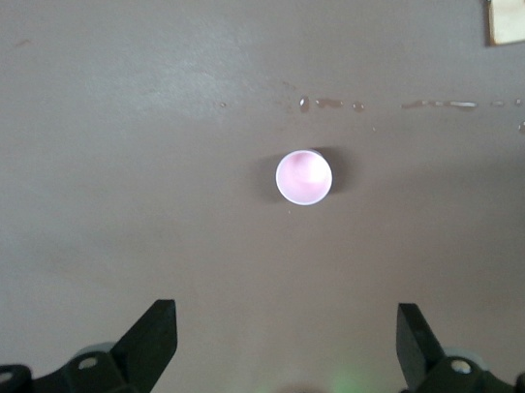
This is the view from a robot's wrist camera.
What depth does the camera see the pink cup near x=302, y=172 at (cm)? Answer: 60.2
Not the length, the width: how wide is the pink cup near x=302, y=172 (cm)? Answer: 8.3
